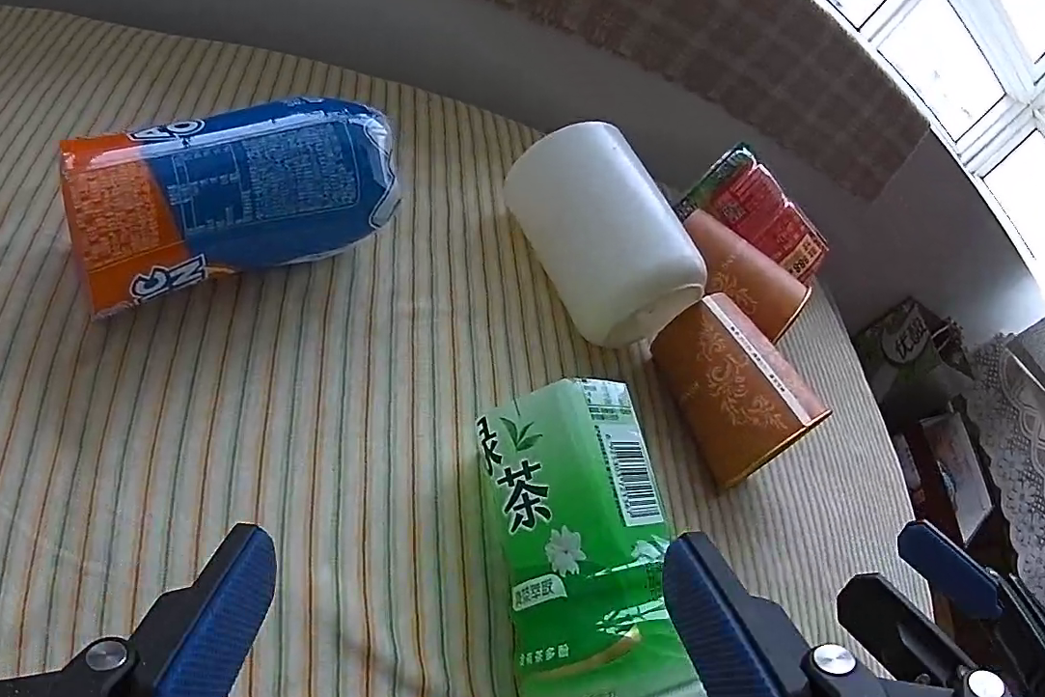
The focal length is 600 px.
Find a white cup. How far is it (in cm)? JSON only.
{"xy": [607, 234], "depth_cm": 25.6}
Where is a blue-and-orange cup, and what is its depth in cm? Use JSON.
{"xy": [231, 205], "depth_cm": 17.9}
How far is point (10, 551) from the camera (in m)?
0.140
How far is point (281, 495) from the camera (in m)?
0.192
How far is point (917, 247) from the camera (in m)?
0.591
